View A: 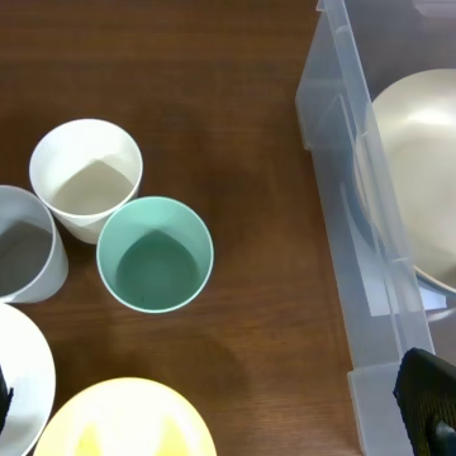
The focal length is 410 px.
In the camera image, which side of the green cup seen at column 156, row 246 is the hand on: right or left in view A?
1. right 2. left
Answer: 1. right
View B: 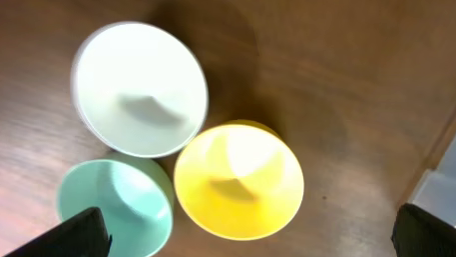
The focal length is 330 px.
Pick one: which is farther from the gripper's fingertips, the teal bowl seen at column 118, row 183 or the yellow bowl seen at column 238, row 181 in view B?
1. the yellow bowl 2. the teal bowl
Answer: 2. the teal bowl
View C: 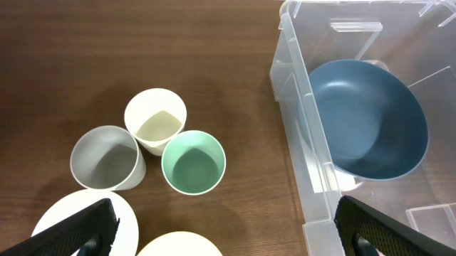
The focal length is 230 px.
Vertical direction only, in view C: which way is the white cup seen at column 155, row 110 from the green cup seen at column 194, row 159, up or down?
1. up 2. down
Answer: 1. up
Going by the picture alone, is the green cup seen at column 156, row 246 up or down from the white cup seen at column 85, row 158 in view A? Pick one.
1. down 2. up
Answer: 1. down
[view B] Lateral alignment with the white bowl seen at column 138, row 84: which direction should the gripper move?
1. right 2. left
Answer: 2. left
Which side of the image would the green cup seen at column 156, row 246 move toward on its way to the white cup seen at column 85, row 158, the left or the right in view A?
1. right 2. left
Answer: 2. left
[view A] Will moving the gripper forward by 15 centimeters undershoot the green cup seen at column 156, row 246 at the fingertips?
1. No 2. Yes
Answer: 2. Yes
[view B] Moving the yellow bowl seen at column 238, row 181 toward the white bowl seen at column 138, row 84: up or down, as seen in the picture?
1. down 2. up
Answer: 2. up
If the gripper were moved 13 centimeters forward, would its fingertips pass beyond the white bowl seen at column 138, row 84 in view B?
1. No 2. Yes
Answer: 1. No
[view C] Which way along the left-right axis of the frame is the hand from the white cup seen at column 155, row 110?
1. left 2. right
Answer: 2. right
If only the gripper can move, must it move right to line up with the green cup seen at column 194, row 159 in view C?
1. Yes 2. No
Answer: 2. No
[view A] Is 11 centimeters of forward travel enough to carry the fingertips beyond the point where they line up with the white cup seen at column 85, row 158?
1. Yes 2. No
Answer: 2. No
